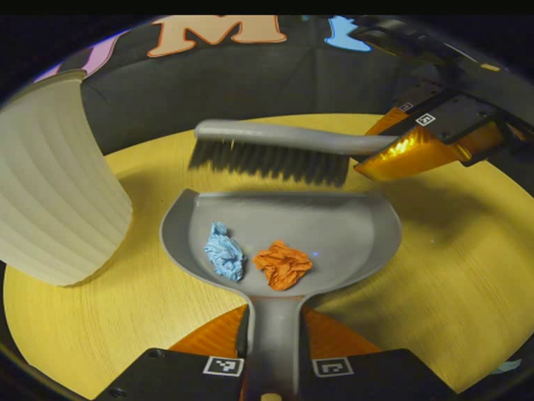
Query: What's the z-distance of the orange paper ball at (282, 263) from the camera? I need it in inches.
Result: 7.1 inches
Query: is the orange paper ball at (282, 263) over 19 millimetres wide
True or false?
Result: true
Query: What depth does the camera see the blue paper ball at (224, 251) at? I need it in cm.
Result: 19.1 centimetres
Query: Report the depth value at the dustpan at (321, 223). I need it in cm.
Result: 22.0 centimetres
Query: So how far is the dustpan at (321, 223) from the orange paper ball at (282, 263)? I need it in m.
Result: 0.068 metres
